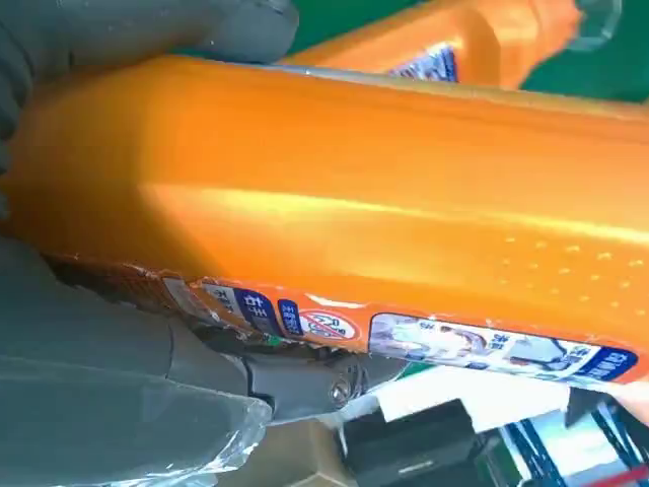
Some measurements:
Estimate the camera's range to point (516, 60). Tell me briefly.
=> The estimated depth of point (516, 60) from the camera is 302 millimeters.
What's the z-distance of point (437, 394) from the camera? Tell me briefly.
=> The camera is separated from point (437, 394) by 810 millimeters.
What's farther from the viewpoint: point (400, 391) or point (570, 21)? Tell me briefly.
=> Of point (400, 391) and point (570, 21), the one sitting further away is point (400, 391).
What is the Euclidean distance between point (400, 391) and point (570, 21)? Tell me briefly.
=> Between point (400, 391) and point (570, 21), the distance is 631 millimeters.
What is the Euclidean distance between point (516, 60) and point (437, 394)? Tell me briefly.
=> The estimated distance from point (437, 394) to point (516, 60) is 652 millimeters.
